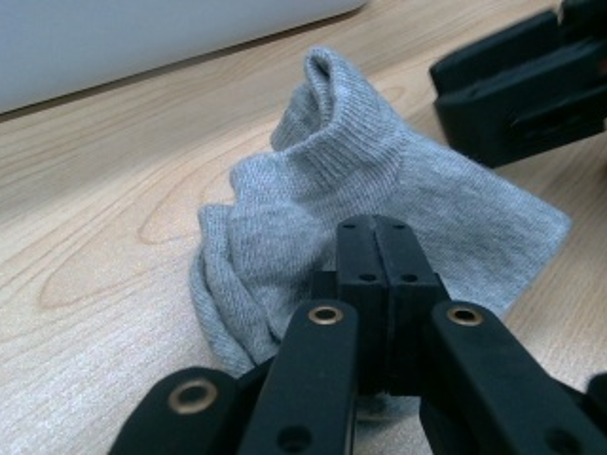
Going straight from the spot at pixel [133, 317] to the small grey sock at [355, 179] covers 0.069 metres.
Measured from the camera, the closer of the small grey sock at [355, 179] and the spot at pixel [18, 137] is the small grey sock at [355, 179].
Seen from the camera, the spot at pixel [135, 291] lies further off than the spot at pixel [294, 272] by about 0.025 metres.
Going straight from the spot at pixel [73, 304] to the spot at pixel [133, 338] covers 0.020 metres.
